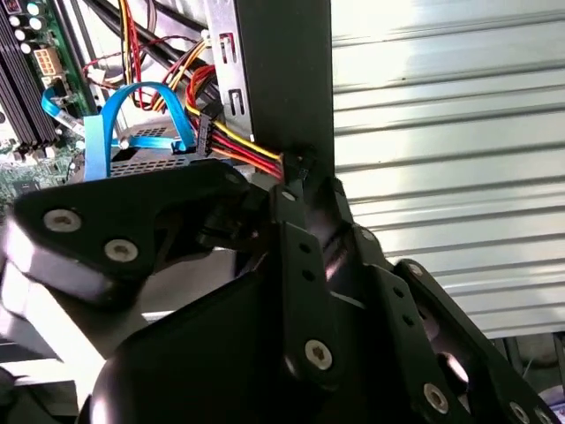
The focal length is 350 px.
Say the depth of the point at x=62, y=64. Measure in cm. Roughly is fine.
Approx. 28 cm.
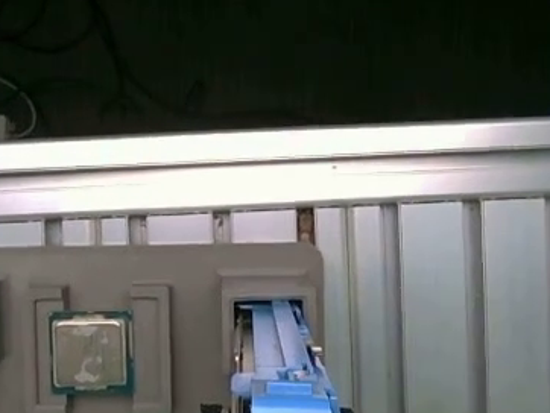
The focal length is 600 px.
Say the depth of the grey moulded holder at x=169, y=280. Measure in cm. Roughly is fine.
Approx. 28 cm.
